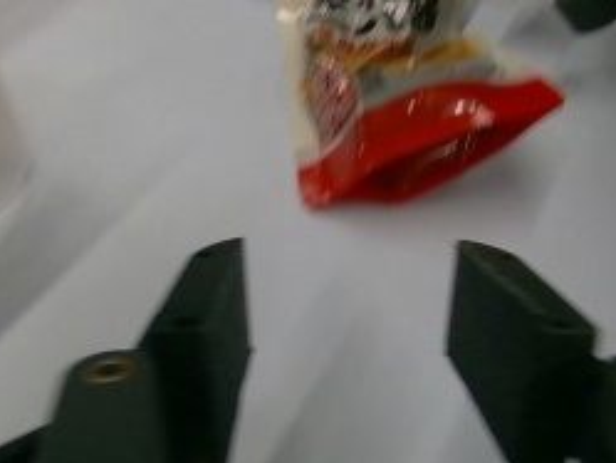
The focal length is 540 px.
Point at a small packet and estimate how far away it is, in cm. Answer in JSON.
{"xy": [414, 102], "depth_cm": 18.2}
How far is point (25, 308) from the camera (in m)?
0.162
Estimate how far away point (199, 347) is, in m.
0.080
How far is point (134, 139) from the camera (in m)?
0.201
